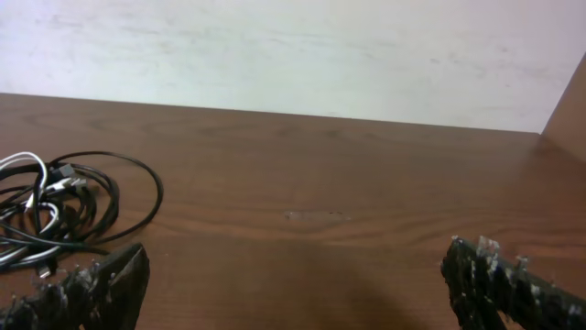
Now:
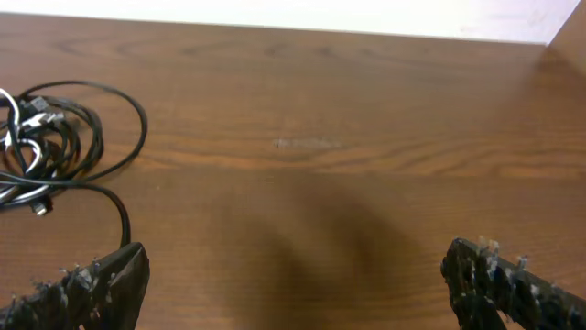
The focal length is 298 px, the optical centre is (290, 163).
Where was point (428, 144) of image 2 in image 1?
[437, 220]
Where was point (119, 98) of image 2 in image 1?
[139, 169]
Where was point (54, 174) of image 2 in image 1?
[66, 236]
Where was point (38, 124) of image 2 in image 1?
[62, 187]
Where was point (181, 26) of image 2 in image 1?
[203, 110]
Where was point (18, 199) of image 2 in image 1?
[26, 260]
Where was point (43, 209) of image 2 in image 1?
[47, 272]
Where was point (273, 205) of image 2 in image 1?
[282, 277]
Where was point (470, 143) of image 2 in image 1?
[480, 220]
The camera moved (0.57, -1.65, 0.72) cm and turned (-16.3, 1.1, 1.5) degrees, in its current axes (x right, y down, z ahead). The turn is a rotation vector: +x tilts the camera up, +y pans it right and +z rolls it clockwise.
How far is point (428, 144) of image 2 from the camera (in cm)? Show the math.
Same point in image 1: (437, 220)
Lens distortion: small
With the camera's turn undone = (437, 220) rotated by (16.3, -1.1, -1.5) degrees = (429, 131)
Shift in y = 131 - 144 = -13 px
Pixels from centre = 131 - 163 = -32 px
Depth = (focal length * move down - pixels from centre * move ahead) / shift = (298 * (-1.65) - (-32) * 0.72) / (-13) = (-491.7 - (-23.04)) / (-13) = -468.66 / (-13) = 36.1 cm
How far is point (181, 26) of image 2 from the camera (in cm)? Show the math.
Same point in image 1: (203, 110)
Lens distortion: small
With the camera's turn undone = (203, 110) rotated by (16.3, -1.1, -1.5) degrees = (185, 17)
Shift in y = 17 - 26 = -9 px, too small to triangulate
Estimated depth: about 53.1 cm
